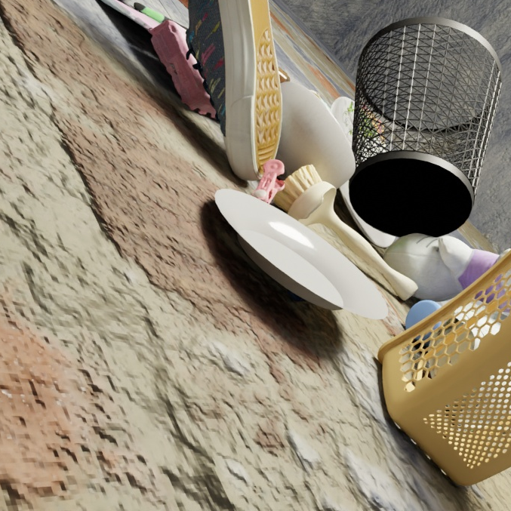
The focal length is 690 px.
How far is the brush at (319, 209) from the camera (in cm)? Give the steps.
Edge pixels: (286, 178), (408, 299)
Physical size across the view ≈ 19.5 cm
Apparent size = √((408 - 286)² + (299 - 178)²) = 172 px
Distance = focal length × physical size / apparent size = 690 × 19.5 / 172 = 78.2 cm
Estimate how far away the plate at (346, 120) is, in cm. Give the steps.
Edge pixels: (336, 98), (383, 250)
Physical size across the view ≈ 23.6 cm
Apparent size = √((383 - 336)² + (250 - 98)²) = 159 px
Distance = focal length × physical size / apparent size = 690 × 23.6 / 159 = 102.4 cm
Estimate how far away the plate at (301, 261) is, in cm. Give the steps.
Edge pixels: (214, 194), (382, 319)
Physical size across the view ≈ 17.5 cm
Apparent size = √((382 - 214)² + (319 - 194)²) = 209 px
Distance = focal length × physical size / apparent size = 690 × 17.5 / 209 = 57.8 cm
